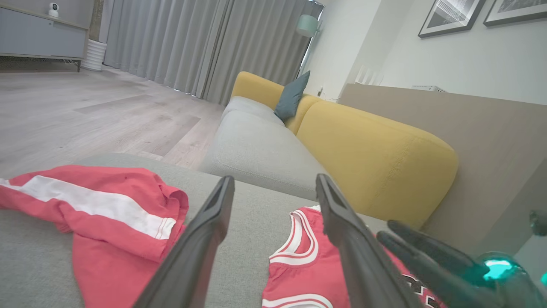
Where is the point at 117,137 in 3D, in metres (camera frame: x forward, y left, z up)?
(1.286, 0.978, 0.166)

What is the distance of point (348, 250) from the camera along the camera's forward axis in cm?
6.7

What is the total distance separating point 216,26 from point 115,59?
1718 mm

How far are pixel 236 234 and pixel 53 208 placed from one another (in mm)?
234

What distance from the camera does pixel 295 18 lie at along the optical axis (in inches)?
133.78

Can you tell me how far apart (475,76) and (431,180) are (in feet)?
2.72

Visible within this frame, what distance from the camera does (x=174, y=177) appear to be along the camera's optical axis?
0.44m

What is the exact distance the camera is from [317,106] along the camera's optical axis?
61.58 inches

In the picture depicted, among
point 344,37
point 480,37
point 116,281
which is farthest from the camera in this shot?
point 344,37

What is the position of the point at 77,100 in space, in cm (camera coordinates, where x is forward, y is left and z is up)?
(157.3, 153.7, 49.8)

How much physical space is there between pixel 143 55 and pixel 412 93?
381.3cm

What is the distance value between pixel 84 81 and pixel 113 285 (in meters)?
2.76

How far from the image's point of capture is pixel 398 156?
28.82 inches

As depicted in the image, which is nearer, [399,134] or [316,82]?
[399,134]

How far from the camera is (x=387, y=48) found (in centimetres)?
184.5

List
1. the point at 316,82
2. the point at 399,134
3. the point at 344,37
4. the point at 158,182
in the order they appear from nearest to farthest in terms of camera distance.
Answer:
the point at 158,182
the point at 399,134
the point at 344,37
the point at 316,82

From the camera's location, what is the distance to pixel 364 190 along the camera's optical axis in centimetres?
81.0

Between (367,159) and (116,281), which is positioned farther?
(367,159)

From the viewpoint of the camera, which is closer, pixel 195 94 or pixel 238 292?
pixel 238 292

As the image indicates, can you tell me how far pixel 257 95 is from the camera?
2.89 meters

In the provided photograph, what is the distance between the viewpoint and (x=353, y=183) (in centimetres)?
87.8

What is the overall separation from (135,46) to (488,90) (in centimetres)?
424.6

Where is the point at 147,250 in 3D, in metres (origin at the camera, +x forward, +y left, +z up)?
(0.234, 0.144, -0.099)
